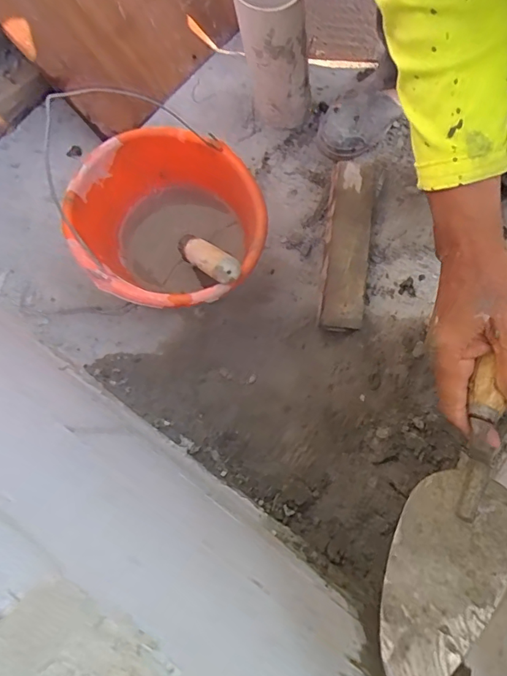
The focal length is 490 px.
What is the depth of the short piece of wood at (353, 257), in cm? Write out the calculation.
Edge pixels: (357, 161), (337, 332)
True size ≈ 25.8 cm
Size in pixels = √((357 − 337)² + (332 − 161)²) = 172 px
Depth = focal length × true size / size in pixels = 490 × 25.8 / 172 = 73.5 cm
